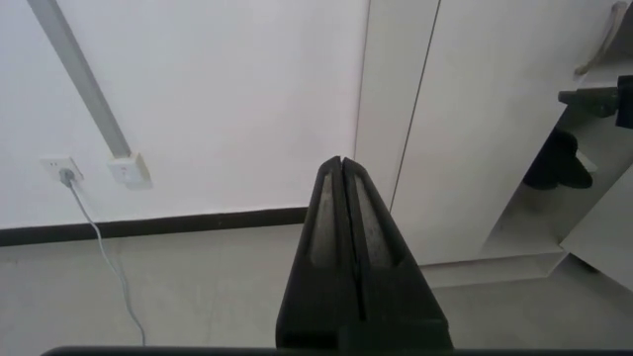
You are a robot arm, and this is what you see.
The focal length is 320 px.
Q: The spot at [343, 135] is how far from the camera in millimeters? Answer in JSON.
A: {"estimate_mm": 752}
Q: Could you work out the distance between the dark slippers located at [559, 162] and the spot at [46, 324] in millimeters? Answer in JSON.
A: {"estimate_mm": 1190}
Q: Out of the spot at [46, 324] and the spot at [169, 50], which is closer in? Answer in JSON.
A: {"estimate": "spot at [169, 50]"}
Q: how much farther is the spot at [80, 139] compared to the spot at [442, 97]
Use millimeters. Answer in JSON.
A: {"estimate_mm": 267}
